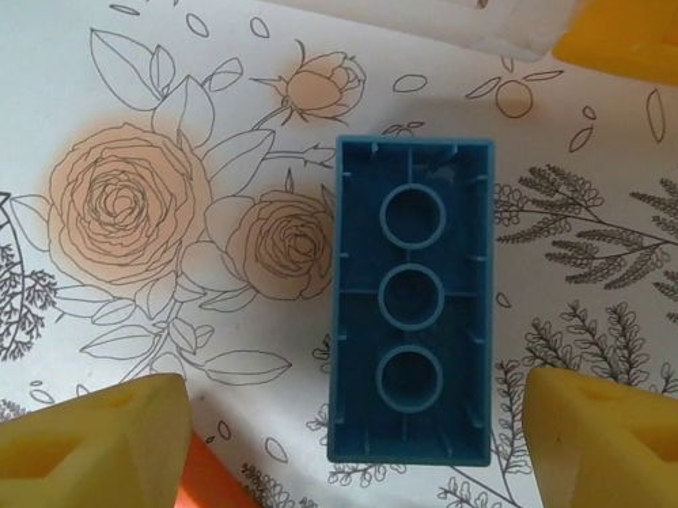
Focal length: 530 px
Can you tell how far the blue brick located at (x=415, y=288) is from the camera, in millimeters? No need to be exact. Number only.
109
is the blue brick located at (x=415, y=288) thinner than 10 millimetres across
no
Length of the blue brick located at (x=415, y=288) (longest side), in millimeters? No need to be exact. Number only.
63
